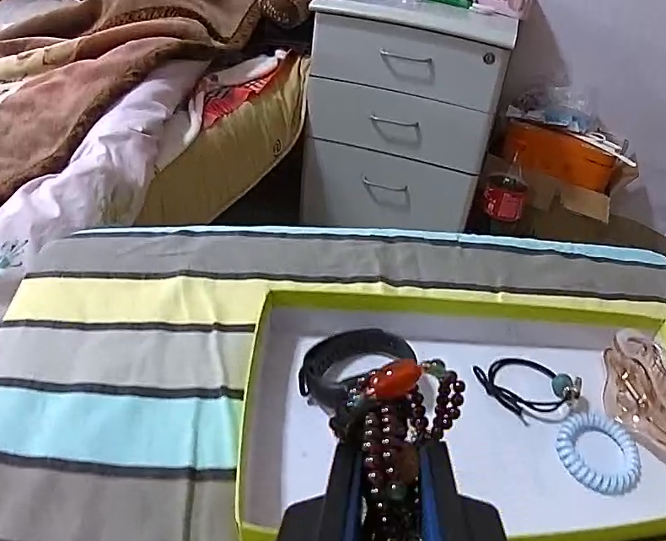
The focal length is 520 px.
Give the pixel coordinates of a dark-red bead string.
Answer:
(386, 419)

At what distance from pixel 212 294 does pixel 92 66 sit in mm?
676

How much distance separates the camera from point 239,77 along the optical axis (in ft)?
3.193

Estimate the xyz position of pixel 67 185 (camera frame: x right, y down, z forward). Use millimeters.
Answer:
(-311, -104, 546)

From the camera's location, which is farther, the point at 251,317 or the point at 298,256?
the point at 298,256

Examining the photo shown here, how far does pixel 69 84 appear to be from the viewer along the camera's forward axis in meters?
0.778

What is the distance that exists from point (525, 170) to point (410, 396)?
3.867 feet

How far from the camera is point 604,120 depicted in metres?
1.270

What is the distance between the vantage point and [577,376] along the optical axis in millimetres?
307

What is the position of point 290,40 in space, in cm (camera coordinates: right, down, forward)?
(-10.3, -51.0, 106.6)

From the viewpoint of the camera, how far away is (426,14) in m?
0.929

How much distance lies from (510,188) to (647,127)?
1.745 ft

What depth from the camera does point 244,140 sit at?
3.060ft

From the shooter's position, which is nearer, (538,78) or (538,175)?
(538,175)

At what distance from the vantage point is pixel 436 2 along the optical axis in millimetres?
1056

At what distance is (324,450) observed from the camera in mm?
253

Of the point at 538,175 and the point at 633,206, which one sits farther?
the point at 633,206

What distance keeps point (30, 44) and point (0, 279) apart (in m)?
0.821
